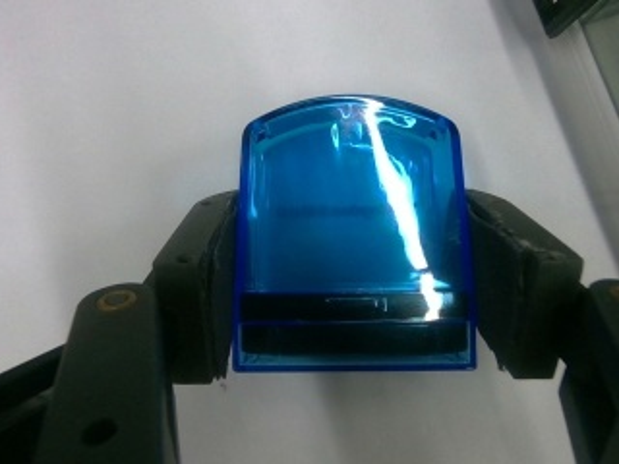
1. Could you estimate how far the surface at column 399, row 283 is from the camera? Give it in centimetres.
8.1
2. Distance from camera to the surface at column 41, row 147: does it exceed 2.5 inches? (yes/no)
yes
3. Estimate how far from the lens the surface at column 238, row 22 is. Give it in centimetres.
11.4
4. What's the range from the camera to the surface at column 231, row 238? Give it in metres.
0.083
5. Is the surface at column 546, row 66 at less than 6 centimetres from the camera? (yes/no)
no
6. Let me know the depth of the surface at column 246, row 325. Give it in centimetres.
8.2
